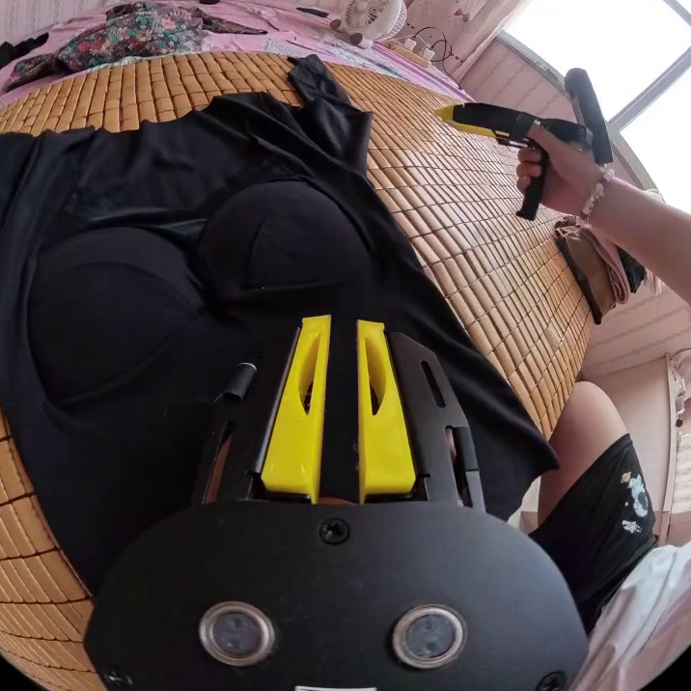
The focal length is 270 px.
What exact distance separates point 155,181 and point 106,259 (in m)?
0.106

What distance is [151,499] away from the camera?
0.421 ft

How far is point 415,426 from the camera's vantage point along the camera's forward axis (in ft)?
0.254

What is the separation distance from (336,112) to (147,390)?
40.4cm

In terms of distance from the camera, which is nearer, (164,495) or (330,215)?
(164,495)

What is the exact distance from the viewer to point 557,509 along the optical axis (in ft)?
0.969

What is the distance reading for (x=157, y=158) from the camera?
194 millimetres

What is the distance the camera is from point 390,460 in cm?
6.9

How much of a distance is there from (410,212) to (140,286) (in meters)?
0.306

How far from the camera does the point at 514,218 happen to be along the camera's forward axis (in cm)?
45.6

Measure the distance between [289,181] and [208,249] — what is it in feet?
0.356

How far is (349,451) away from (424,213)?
11.81 inches

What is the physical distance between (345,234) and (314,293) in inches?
2.65

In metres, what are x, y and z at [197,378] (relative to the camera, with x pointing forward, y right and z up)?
(0.161, -0.096, -0.023)

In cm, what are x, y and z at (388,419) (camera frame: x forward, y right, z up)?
(8.0, 1.3, -2.2)

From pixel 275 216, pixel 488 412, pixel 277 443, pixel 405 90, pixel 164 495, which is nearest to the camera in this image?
pixel 277 443

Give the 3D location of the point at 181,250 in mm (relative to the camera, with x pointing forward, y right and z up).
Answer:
(179, -127, 71)

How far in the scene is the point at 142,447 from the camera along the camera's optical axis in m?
0.135

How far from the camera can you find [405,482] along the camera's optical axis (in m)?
0.064

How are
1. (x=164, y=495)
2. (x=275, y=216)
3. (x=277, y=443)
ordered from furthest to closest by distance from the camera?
(x=275, y=216) → (x=164, y=495) → (x=277, y=443)

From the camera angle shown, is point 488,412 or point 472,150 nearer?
point 488,412

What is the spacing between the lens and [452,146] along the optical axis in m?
0.466

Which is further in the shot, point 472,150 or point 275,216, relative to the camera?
point 472,150
